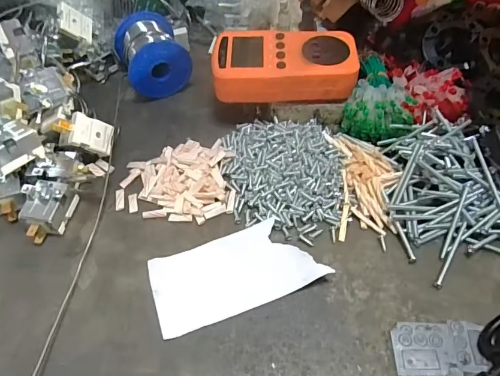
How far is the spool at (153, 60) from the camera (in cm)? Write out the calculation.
Opposite edges: (132, 13), (172, 95)
Actual size ≈ 9.6 cm
Size in the image = √((172 - 132)² + (95 - 13)²) = 91 px
Focal length ≈ 400 px
Depth = focal length · actual size / size in the image = 400 · 9.6 / 91 = 42.2 cm
